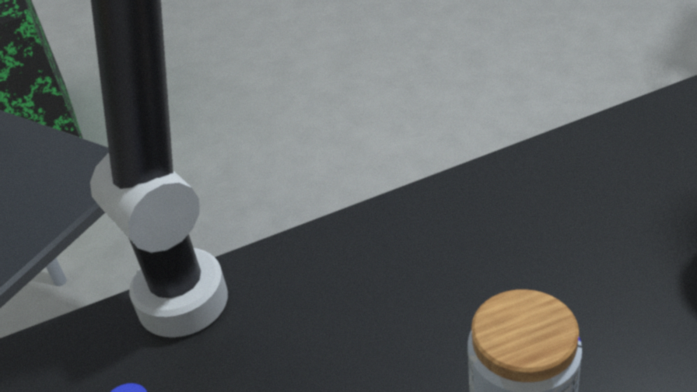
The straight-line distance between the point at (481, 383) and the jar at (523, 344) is 4.2 centimeters.
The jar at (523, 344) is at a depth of 56.3 centimeters.
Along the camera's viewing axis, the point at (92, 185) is 69.2 centimeters out.
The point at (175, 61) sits 252.6 centimeters from the camera.
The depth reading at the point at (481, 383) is 58.1 centimeters.
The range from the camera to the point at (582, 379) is 67.2 centimeters.
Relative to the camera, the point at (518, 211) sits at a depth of 81.9 centimeters.
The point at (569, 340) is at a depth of 56.2 centimeters.
